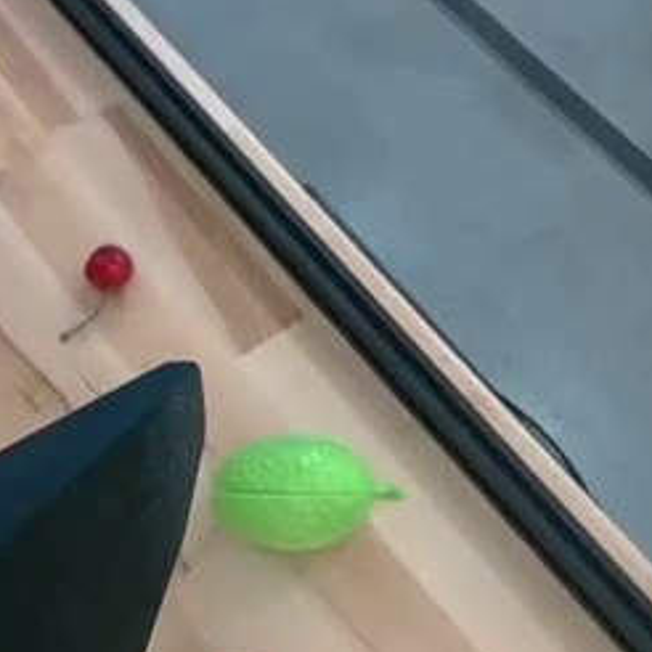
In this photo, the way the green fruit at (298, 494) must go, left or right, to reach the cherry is left.
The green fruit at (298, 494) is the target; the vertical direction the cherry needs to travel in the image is down.
